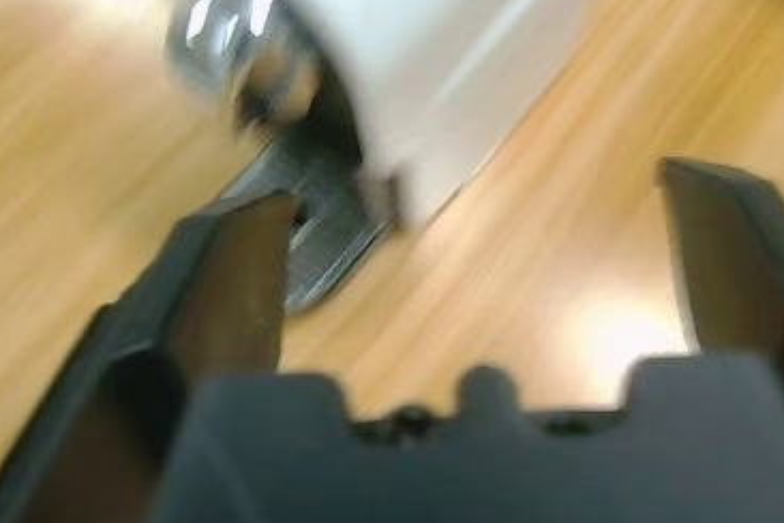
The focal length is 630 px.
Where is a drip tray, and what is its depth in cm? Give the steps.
Location: (335, 228)
Edges: (264, 151), (344, 278)
Size in pixels = sqrt((344 - 264)^2 + (278 - 151)^2) = 150 px
Physical size ≈ 8.9 cm
Distance = focal length * physical size / size in pixels = 630 * 8.9 / 150 = 37.4 cm
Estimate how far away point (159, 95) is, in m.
0.40
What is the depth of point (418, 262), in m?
0.38
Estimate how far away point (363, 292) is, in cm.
37.0
